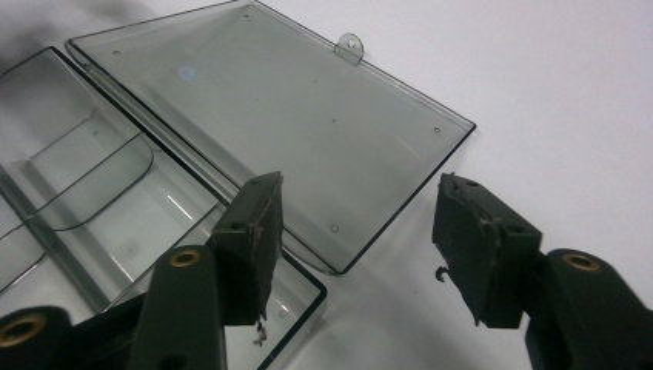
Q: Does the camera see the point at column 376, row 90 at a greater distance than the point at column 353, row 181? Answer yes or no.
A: Yes.
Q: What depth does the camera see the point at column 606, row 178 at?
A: I'd estimate 6.7 inches.
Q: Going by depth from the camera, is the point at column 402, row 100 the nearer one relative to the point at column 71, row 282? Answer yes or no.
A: No.
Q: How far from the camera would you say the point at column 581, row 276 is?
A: That's 2.4 inches.
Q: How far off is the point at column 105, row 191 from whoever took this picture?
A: 6.8 inches, roughly.
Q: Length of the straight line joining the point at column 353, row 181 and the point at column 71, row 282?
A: Just about 5.5 inches.
